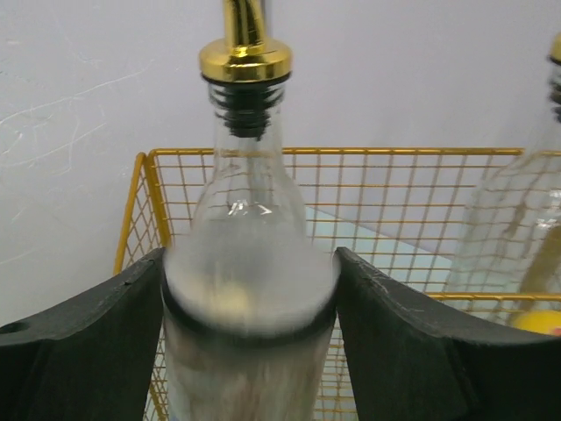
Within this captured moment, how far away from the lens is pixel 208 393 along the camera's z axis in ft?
0.412

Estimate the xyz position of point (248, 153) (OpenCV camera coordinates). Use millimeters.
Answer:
(-13, -23, 153)

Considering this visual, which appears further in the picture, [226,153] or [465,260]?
[465,260]

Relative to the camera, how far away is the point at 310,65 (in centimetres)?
45.4

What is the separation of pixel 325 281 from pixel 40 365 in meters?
0.094

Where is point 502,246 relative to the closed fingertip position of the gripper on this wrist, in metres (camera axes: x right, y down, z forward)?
(0.115, -0.002, 0.033)

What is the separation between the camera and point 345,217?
21.39 inches

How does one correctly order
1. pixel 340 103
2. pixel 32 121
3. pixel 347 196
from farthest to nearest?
1. pixel 347 196
2. pixel 340 103
3. pixel 32 121

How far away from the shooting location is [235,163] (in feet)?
0.509

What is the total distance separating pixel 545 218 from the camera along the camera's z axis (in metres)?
0.168

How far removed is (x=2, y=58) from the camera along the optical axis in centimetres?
25.2

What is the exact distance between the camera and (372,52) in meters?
0.408

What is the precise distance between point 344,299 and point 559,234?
0.349 ft

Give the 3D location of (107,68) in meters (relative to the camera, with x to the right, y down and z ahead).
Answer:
(-0.152, -0.124, 0.321)

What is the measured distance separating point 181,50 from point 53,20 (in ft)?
0.439

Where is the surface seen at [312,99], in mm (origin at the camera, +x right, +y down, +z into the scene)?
(39, -139, 478)

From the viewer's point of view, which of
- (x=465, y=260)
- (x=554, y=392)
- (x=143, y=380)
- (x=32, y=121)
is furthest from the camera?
(x=32, y=121)

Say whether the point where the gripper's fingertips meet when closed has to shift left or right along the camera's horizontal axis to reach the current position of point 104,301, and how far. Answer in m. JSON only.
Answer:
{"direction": "left", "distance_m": 0.032}

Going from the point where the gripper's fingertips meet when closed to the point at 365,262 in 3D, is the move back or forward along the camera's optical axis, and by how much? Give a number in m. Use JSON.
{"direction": "back", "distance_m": 0.021}

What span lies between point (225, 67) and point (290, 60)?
0.026 m

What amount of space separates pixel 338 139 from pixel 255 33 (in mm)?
366

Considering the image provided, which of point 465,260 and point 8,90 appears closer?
point 465,260

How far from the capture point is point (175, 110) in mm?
405

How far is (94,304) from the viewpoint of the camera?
0.088 m

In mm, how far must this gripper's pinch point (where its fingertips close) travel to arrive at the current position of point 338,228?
394

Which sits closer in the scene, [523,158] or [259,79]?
[259,79]

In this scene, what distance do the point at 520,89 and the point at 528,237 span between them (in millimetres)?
243
